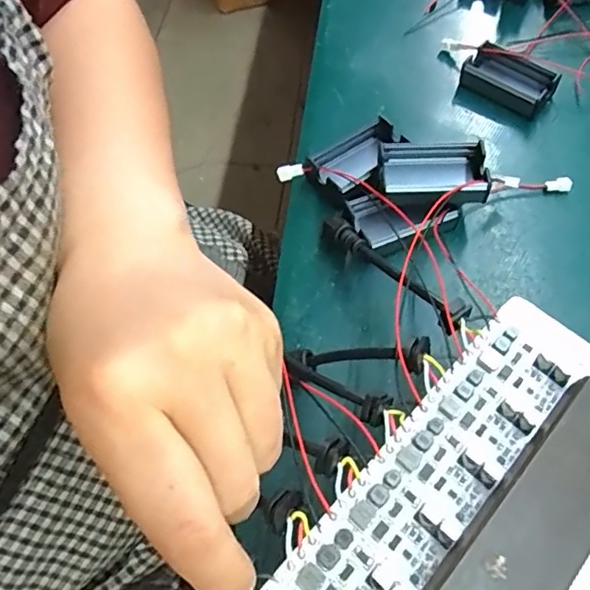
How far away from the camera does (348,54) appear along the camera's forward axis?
1.119 ft

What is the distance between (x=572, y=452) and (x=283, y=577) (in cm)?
10.0

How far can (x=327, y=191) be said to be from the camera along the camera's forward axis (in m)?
0.292

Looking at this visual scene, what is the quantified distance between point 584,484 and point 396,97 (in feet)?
0.781

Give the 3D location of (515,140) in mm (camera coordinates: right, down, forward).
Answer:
(133, -92, 311)

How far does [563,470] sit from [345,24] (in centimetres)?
30.3

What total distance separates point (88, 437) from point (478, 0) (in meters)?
0.376

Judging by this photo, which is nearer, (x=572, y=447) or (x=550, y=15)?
(x=572, y=447)

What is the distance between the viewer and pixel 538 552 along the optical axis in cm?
16.1

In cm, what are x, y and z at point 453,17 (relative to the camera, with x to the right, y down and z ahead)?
(11.2, -19.4, 36.4)

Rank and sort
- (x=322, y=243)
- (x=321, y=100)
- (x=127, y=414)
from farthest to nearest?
(x=321, y=100), (x=322, y=243), (x=127, y=414)

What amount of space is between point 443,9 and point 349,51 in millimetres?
84

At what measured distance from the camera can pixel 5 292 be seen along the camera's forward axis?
0.177 meters

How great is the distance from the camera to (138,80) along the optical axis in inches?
10.92

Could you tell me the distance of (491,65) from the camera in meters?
0.324

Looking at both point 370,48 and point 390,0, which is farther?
point 390,0

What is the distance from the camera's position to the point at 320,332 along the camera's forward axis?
0.835 feet

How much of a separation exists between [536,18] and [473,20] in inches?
1.76

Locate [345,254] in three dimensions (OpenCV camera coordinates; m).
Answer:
(0.027, -0.021, 0.273)

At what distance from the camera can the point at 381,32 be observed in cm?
35.3

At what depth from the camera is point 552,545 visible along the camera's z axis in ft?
0.533

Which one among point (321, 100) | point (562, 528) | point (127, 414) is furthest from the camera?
point (321, 100)

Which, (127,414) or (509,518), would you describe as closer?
(127,414)
